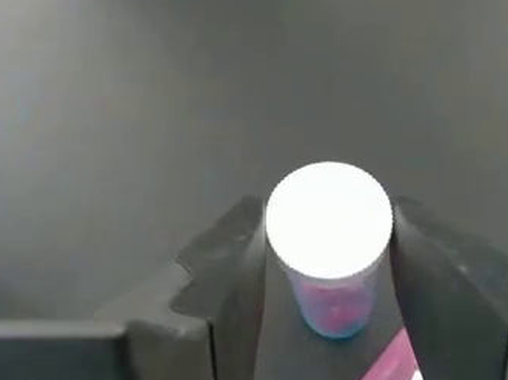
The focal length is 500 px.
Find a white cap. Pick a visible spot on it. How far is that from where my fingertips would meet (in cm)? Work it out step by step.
Where the fingertips would meet: pixel (329, 218), depth ≈ 11.0 cm
White cap: pixel (328, 210), depth ≈ 10.2 cm
Forward = object depth - fingertip depth = 10.2 - 11.0 = -0.8 cm
Right of the fingertips ≈ -0.1 cm
Down from the fingertips ≈ -0.3 cm
Total distance = √(forward² + right² + down²) = √((-0.8)² + (-0.1)² + (-0.3)²) = 0.9 cm
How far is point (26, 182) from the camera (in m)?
0.185
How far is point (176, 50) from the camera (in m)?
0.219
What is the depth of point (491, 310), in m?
0.063
